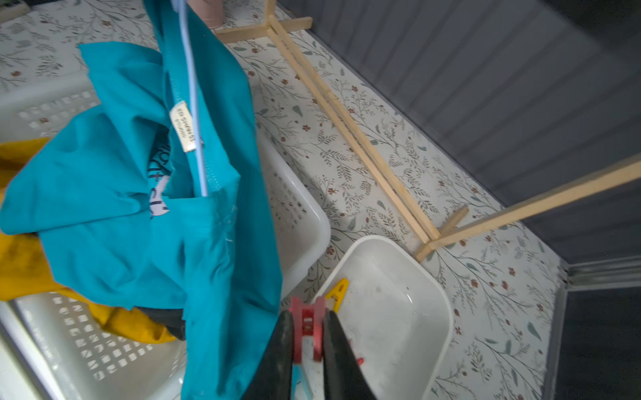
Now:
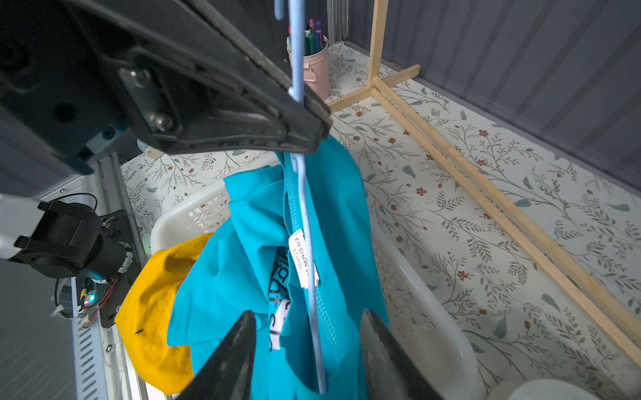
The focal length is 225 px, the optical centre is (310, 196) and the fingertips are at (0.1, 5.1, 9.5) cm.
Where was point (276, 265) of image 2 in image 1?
[155, 150]
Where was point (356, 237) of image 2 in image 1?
[241, 129]
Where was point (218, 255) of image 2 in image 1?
[76, 132]
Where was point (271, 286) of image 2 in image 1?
[151, 165]
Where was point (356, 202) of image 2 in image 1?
[241, 101]
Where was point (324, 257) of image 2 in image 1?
[207, 126]
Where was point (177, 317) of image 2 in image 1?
[14, 202]
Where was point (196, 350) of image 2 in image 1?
[50, 237]
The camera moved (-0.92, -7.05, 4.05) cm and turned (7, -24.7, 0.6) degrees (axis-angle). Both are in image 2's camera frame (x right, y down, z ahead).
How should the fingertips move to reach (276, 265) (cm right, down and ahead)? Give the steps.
Match in image 1: (155, 150)
Lens distortion: small, but non-square pixels can throw off triangulation
Depth by eye ≈ 18.6 cm
Right of the camera ≈ -2.9 cm
Down from the camera ≈ 5.4 cm
From the fingertips = (right, down, depth) - fingertips = (-2.9, 5.4, 18.6) - (0.1, 5.1, 9.5) = (-3.0, 0.3, 9.1) cm
Between the fingers? no
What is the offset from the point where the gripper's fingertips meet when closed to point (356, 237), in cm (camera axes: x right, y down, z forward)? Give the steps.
Match in image 1: (241, 129)
Lens distortion: small, but non-square pixels can throw off triangulation
Depth by eye ≈ 20.7 cm
Right of the camera ≈ 4.2 cm
Down from the camera ≈ 3.5 cm
From the fingertips = (right, down, depth) - fingertips = (4.2, 3.5, 20.7) - (0.1, 5.1, 9.5) = (4.1, -1.6, 11.2) cm
Between the fingers? no
